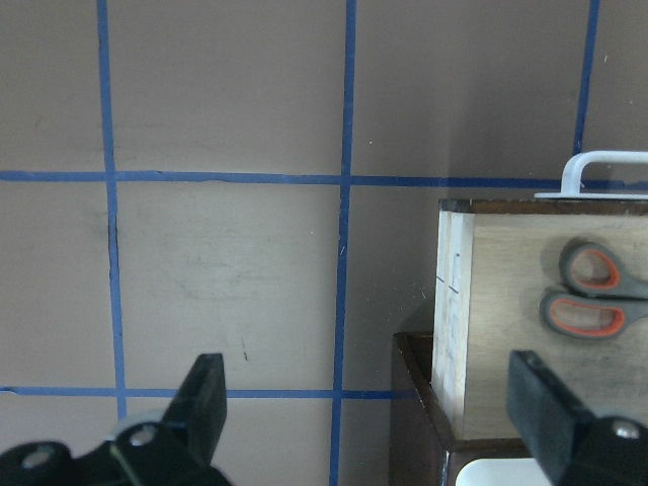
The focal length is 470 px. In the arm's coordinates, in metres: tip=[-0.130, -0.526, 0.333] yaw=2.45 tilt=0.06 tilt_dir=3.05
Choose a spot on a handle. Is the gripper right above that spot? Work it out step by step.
Handle: at (572, 172)
Spot straight below the gripper: (333, 224)
Gap right in the picture ≈ 0.168 m
Gap up in the picture ≈ 0.054 m
Picture right, in the arm's axes = (cos(yaw), sin(yaw)) = (cos(2.45), sin(2.45)) = (-0.770, 0.638)
Picture up, in the arm's axes = (-sin(yaw), cos(yaw)) = (-0.638, -0.770)
Move = gap right * picture right + gap up * picture up = 0.168 * (-0.770, 0.638) + 0.054 * (-0.638, -0.770) = (-0.164, 0.066) m
Target = tip + move = (-0.130, -0.526) + (-0.164, 0.066) = (-0.294, -0.460) m
Length of the move = sqrt((-0.164)^2 + 0.066^2) = 0.177 m
Lined up (within 0.02 m)? 0.177 >= 0.02, so no
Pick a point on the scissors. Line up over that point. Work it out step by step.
Scissors: at (613, 299)
Spot straight below the gripper: (333, 224)
Gap right in the picture ≈ 0.222 m
Gap up in the picture ≈ -0.050 m
Picture right, in the arm's axes = (cos(yaw), sin(yaw)) = (cos(2.45), sin(2.45)) = (-0.770, 0.638)
Picture up, in the arm's axes = (-sin(yaw), cos(yaw)) = (-0.638, -0.770)
Move = gap right * picture right + gap up * picture up = 0.222 * (-0.770, 0.638) + (-0.050) * (-0.638, -0.770) = (-0.139, 0.180) m
Target = tip + move = (-0.130, -0.526) + (-0.139, 0.180) = (-0.269, -0.346) m
Length of the move = sqrt((-0.139)^2 + 0.180^2) = 0.227 m
Lined up to begin with (within 0.02 m)? 0.227 >= 0.02, so no
